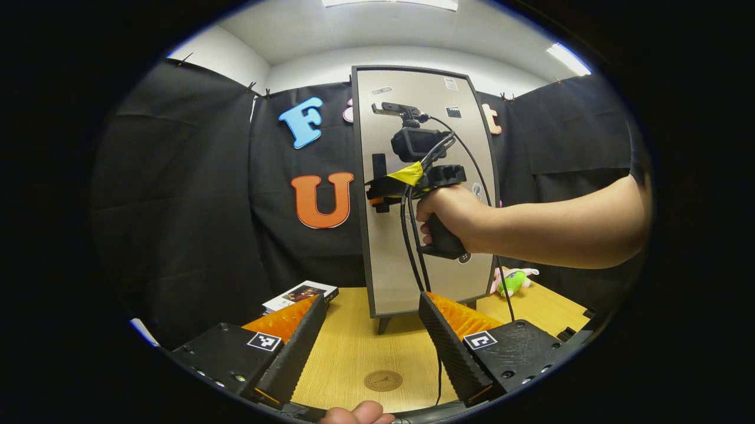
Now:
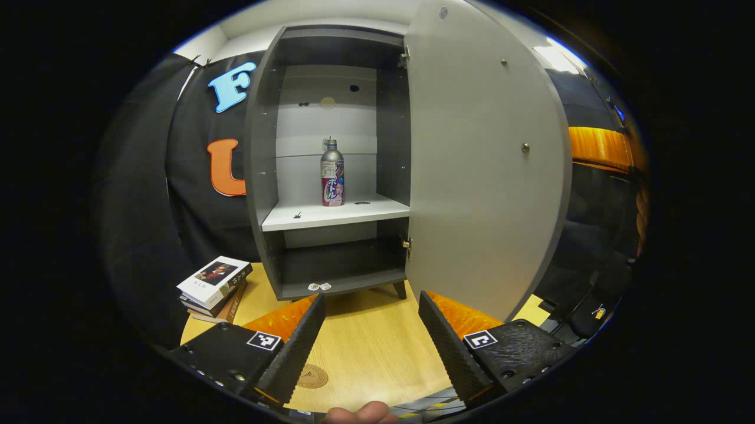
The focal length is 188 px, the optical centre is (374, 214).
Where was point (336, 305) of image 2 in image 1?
[418, 325]
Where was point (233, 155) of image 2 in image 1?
[317, 191]
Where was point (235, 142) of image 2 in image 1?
[318, 179]
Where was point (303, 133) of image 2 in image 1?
hidden
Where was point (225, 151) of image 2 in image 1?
[309, 186]
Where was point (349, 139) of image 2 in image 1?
hidden
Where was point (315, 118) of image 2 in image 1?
hidden
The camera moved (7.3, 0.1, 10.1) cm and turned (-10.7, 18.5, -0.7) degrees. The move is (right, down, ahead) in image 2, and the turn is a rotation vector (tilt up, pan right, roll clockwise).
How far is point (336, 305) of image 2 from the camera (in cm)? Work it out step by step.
Same point in image 1: (418, 325)
Lens distortion: too large to triangulate
Estimated depth ≈ 50.3 cm
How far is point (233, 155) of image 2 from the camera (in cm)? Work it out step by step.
Same point in image 1: (317, 191)
Lens distortion: too large to triangulate
Estimated depth ≈ 58.9 cm
